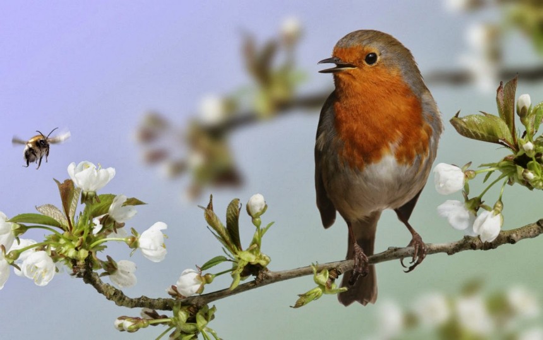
1. How long is the robin at pixel <374, 148> from one end to the other? Tell me briefly.
Probably 13.1 cm.
2. Let me know whether the robin at pixel <374, 148> exceeds 14 cm in width.
no
3. Based on this photo, what's the distance between the green leaf at pixel <507, 105> and the robin at pixel <374, 148>? Tell me briefly.
~6.9 cm
4. What is the longest measurement of the green leaf at pixel <507, 105>? Answer in a sentence.
That's around 2.7 cm.
5. i need the depth for the robin at pixel <374, 148>
Tell me briefly.
46.4 cm or so.
